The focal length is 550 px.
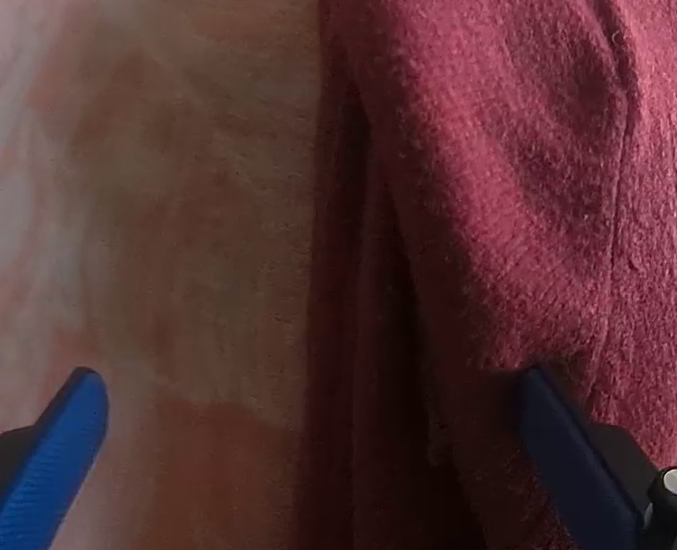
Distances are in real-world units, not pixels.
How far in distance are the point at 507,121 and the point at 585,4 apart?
5.6cm

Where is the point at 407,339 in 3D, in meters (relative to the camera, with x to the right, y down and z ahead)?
(0.016, 0.015, 0.130)

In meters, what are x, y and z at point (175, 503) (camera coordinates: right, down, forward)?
(-0.043, 0.063, 0.137)

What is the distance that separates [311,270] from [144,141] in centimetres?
6.0

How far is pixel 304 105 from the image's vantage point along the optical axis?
0.162 meters

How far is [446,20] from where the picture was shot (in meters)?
0.125

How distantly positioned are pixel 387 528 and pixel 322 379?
0.045 metres

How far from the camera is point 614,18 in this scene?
13.8cm

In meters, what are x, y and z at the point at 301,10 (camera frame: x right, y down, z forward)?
(-0.012, -0.087, 0.166)

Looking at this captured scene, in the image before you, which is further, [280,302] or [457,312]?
[280,302]

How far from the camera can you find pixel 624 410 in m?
0.120

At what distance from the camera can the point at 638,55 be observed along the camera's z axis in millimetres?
139

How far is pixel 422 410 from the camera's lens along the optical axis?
0.129m

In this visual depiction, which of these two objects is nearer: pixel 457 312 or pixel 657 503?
pixel 657 503

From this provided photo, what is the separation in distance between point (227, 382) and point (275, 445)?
2.2 centimetres

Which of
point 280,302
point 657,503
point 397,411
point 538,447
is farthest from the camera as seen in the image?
point 280,302

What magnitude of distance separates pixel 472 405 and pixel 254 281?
69 millimetres

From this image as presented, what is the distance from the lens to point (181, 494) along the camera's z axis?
0.138m

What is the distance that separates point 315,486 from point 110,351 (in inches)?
2.62

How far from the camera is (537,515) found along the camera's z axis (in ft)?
0.358

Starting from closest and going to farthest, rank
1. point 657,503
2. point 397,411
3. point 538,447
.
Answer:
point 657,503 → point 538,447 → point 397,411

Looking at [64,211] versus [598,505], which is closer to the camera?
[598,505]

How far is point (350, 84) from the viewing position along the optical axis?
0.140 metres
